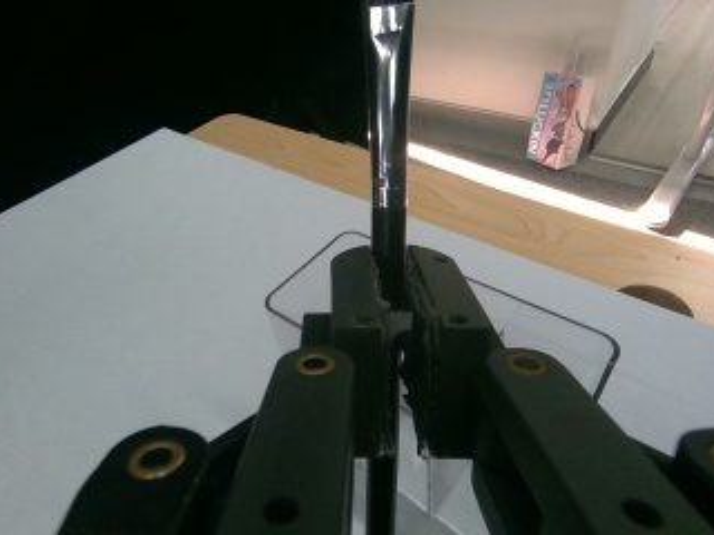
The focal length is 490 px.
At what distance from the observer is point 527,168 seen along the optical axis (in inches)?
64.02

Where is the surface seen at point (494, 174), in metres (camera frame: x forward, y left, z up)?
(1.610, -0.450, 0.305)

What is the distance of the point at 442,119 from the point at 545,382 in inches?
74.03

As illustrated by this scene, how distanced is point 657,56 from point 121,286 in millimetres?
2459

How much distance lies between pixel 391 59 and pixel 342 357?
5.5cm

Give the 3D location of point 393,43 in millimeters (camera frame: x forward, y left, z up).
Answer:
(88, -7, 41)

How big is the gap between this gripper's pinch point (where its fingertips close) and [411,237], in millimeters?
281

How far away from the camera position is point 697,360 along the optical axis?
0.283m

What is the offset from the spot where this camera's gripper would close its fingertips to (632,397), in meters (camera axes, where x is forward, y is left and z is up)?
(0.157, -0.146, -0.065)

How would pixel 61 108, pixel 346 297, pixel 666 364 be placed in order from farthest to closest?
pixel 61 108, pixel 666 364, pixel 346 297

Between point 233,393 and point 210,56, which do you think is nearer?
point 233,393

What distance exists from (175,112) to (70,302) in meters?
0.921

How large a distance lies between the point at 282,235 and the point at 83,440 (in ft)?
0.676

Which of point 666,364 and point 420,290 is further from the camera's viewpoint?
point 666,364

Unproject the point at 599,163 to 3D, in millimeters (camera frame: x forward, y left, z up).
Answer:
(1566, -772, 331)

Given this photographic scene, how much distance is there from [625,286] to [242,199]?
12.84 inches

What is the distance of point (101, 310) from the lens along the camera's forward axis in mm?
359

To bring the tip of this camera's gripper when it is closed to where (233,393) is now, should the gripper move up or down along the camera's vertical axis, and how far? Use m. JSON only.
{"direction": "down", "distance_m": 0.071}

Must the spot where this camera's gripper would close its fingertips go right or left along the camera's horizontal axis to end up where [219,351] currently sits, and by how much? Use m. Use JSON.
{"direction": "left", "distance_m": 0.097}

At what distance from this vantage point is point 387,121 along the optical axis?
92mm

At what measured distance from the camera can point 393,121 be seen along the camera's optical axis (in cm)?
9.2

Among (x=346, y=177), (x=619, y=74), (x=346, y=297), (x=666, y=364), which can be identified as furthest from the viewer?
(x=619, y=74)

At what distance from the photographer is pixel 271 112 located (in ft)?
4.781

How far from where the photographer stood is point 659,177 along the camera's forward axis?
149.5cm

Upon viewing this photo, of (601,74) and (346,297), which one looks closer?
(346,297)

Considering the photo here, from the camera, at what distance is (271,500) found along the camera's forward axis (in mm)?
48

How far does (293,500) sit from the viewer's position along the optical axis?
0.049 m
